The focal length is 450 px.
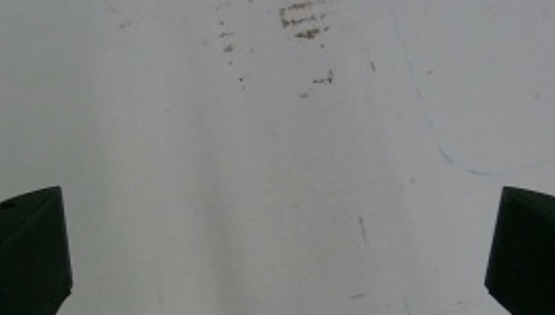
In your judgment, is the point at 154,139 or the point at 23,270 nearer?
the point at 23,270

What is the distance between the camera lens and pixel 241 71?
11.29 inches

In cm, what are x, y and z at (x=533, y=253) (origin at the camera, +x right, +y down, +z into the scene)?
(4.8, 1.8, 8.8)

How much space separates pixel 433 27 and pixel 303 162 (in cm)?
13.5

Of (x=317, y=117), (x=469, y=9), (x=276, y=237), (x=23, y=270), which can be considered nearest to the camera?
(x=23, y=270)

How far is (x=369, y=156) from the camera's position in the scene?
28.5cm

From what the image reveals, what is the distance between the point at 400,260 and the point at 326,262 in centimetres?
4.5

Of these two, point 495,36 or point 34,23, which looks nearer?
point 34,23

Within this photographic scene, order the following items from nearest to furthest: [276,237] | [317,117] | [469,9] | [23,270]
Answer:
[23,270], [276,237], [317,117], [469,9]

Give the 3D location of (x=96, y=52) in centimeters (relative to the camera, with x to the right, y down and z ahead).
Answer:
(-11.3, -6.5, 27.4)

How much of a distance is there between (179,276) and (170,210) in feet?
0.124

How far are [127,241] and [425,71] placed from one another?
0.218 meters

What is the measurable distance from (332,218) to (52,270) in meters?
0.204

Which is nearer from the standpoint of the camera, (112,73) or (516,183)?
(112,73)

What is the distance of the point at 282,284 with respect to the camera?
25.4 centimetres

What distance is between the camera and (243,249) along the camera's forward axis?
10.08 inches

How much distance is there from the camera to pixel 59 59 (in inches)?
10.57

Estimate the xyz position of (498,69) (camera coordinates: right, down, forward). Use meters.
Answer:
(0.147, -0.059, 0.319)

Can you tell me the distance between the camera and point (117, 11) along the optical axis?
0.284m

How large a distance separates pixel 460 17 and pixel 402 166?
119mm

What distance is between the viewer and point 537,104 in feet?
1.038

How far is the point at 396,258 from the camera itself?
0.270 meters

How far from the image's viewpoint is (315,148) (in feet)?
0.921
